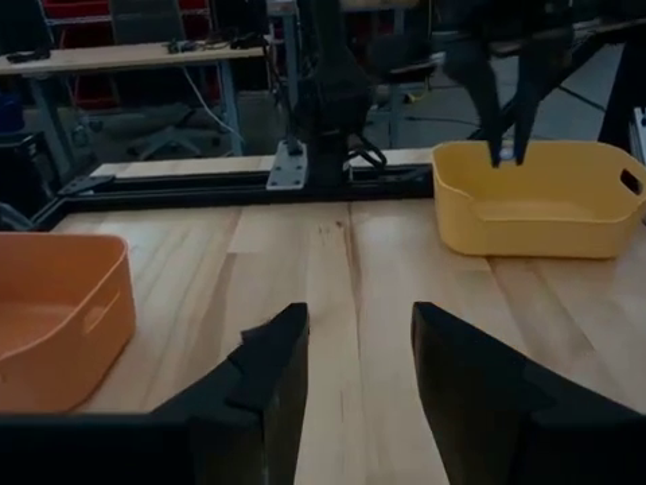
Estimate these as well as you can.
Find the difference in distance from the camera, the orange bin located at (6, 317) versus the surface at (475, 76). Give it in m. 0.12m
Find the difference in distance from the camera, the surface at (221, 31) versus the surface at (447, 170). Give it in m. 2.52m
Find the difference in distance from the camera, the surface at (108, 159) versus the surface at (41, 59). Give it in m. 0.52m
